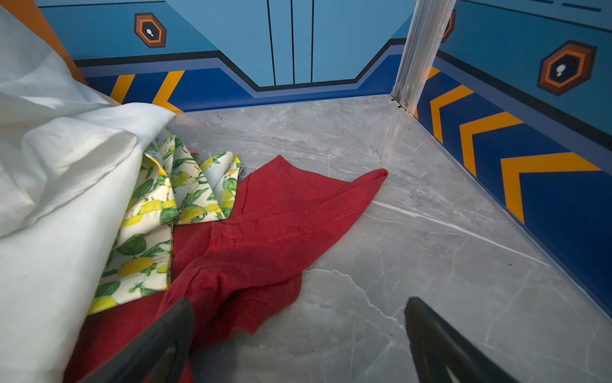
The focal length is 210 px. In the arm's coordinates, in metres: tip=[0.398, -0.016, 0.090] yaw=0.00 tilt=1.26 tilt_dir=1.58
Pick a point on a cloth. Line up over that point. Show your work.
Cloth: at (281, 212)
Going straight down, the gripper lands at: (299, 349)
Offset right in the picture ≈ -0.017 m
Offset up in the picture ≈ 0.106 m
Picture right, in the arm's axes = (cos(yaw), sin(yaw)) = (cos(0.00), sin(0.00)) = (1.000, 0.000)
Picture up, in the arm's axes = (-sin(yaw), cos(yaw)) = (0.000, 1.000)
Move = offset right × picture right + offset up × picture up = -0.017 × (1.000, 0.000) + 0.106 × (0.000, 1.000) = (-0.017, 0.106) m
Goal = tip + move = (0.398, -0.016) + (-0.017, 0.106) = (0.381, 0.090) m
Length of the move = √((-0.017)² + 0.106²) = 0.107 m
Lined up before moving (within 0.02 m)? 0.107 ≥ 0.02, so no
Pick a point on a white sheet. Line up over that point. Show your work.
White sheet: at (49, 166)
Going straight down, the gripper lands at: (299, 349)
Offset right in the picture ≈ -0.155 m
Offset up in the picture ≈ 0.073 m
Picture right, in the arm's axes = (cos(yaw), sin(yaw)) = (cos(0.00), sin(0.00)) = (1.000, 0.000)
Picture up, in the arm's axes = (-sin(yaw), cos(yaw)) = (0.000, 1.000)
Move = offset right × picture right + offset up × picture up = -0.155 × (1.000, 0.000) + 0.073 × (0.000, 1.000) = (-0.155, 0.073) m
Goal = tip + move = (0.398, -0.016) + (-0.155, 0.073) = (0.243, 0.057) m
Length of the move = √((-0.155)² + 0.073²) = 0.171 m
Lined up before moving (within 0.02 m)? 0.171 ≥ 0.02, so no
